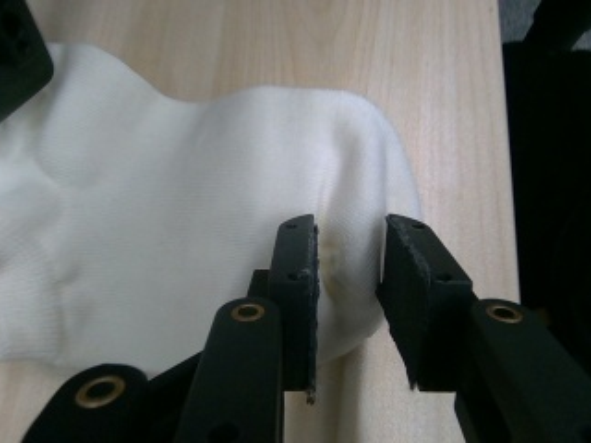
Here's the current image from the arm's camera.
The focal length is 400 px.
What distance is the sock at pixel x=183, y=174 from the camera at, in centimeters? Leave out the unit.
12.7
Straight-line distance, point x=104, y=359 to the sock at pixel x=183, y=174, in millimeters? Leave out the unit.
57
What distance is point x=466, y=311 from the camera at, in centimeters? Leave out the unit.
7.0
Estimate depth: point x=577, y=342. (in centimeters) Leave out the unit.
19.8
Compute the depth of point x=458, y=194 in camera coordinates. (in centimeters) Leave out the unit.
13.3
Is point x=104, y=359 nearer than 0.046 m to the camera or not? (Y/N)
N
